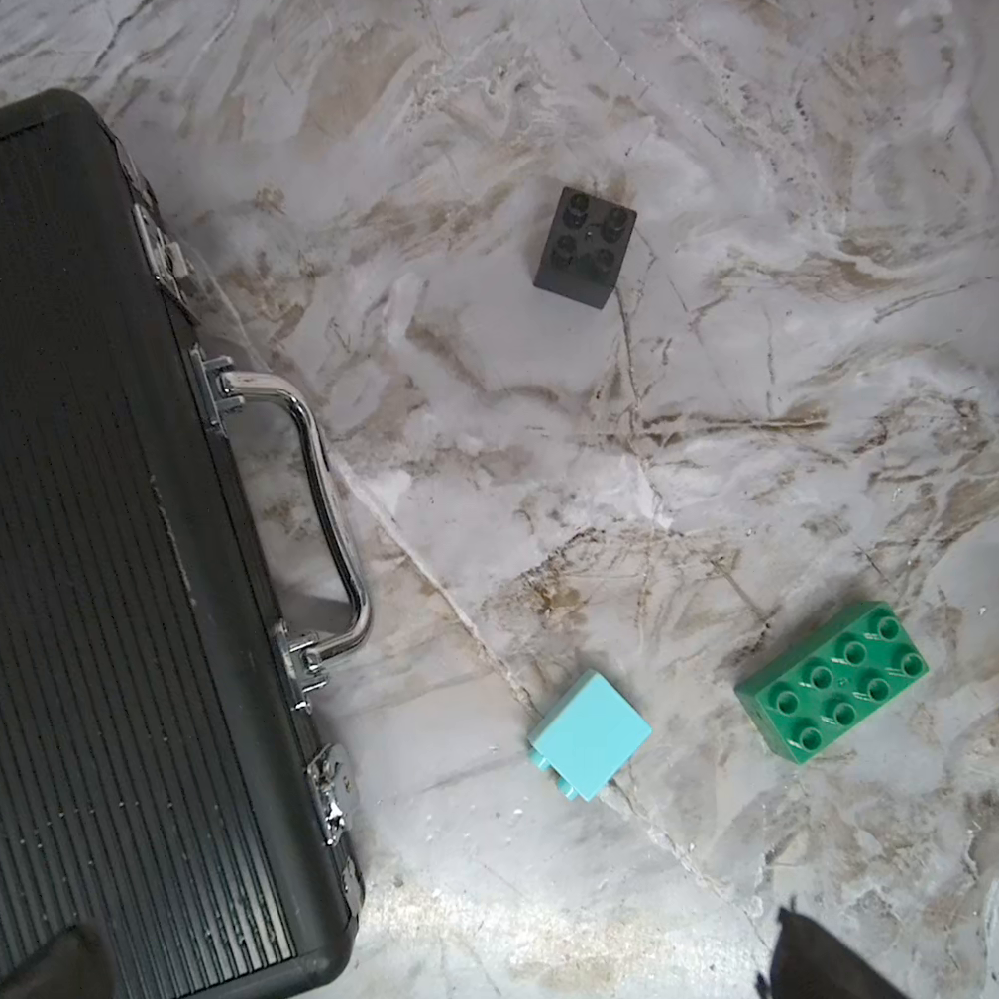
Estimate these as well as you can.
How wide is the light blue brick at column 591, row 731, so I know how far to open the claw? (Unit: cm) 3.9 cm
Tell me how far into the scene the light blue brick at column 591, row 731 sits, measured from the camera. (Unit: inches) 10.5 in
